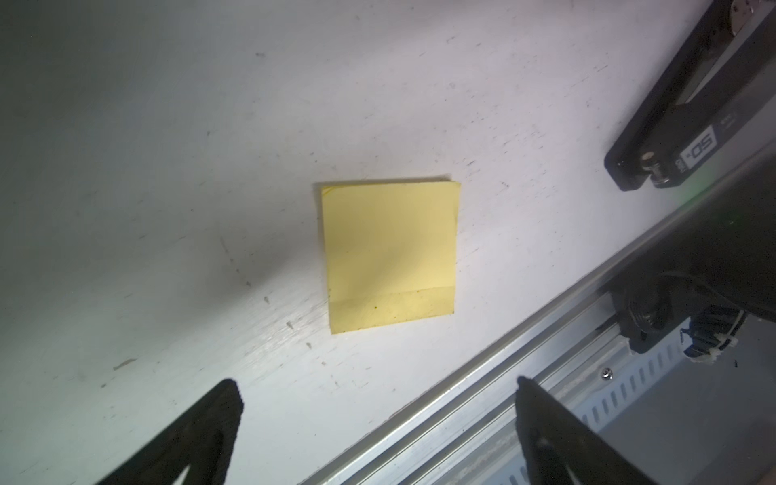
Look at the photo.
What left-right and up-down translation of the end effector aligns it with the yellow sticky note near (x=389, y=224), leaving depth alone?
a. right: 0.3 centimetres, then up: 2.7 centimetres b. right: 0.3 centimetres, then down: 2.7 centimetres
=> a
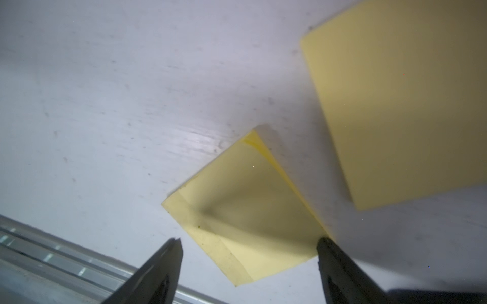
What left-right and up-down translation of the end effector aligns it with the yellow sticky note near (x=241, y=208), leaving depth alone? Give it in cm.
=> Left: 0.3 centimetres, then up: 1.9 centimetres.
